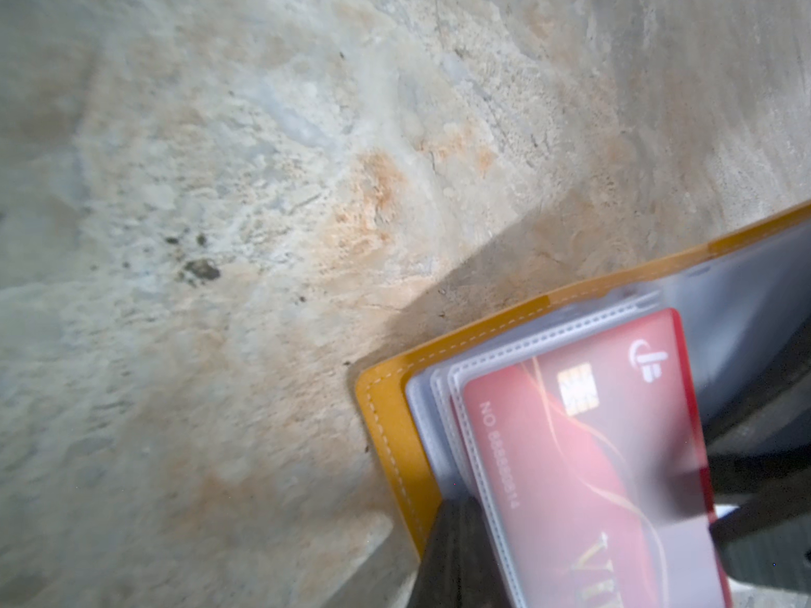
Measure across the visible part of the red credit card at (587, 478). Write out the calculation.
Real size ≈ 5.7 cm
Opposite edges: (482, 499), (705, 456)
Size in the image = √((705 - 482)² + (499 - 456)²) = 227 px
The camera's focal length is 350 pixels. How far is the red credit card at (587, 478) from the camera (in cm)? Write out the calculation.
Depth = focal length × real size / size in the image = 350 × 5.7 / 227 = 8.8 cm
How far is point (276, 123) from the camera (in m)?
0.080
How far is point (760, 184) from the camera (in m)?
0.191
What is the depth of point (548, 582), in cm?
8.7
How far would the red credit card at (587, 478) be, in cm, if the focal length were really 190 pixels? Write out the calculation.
Depth = focal length × real size / size in the image = 190 × 5.7 / 227 = 4.8 cm
